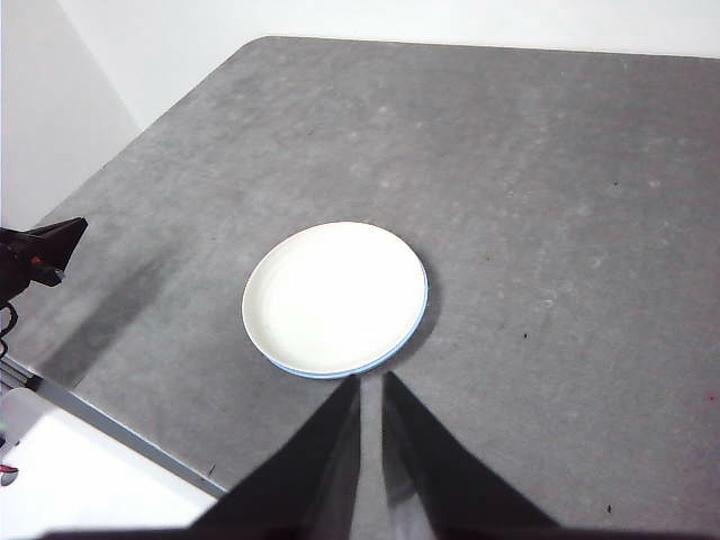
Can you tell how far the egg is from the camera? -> Not in this picture.
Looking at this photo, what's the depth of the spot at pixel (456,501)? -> About 0.071 m.
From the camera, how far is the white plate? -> About 0.575 m.
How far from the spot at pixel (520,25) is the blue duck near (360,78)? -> Blue duck not visible.
